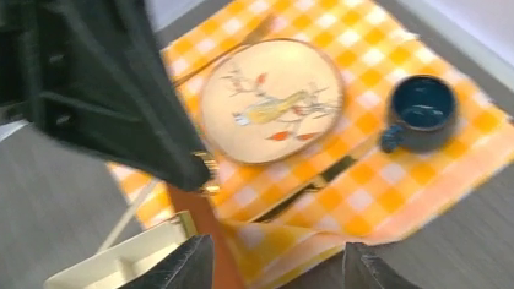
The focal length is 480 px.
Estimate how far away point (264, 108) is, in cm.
65.8
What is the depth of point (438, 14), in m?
0.68
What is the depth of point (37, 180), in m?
0.70
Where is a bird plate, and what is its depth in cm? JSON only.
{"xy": [274, 96], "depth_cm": 66.3}
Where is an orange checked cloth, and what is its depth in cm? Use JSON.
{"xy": [385, 196], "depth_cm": 57.6}
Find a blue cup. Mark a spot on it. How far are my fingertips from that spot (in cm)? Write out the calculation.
Where the fingertips would meet: pixel (276, 250), depth ≈ 14.9 cm
Blue cup: pixel (423, 104), depth ≈ 59.6 cm
Forward = object depth - fingertip depth = 59.6 - 14.9 = 44.7 cm
Right of the fingertips ≈ 17.5 cm
Down from the fingertips ≈ -12.8 cm
Total distance = √(forward² + right² + down²) = √(44.7² + 17.5² + (-12.8)²) = 49.7 cm
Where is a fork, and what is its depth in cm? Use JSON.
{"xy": [260, 31], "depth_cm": 72.6}
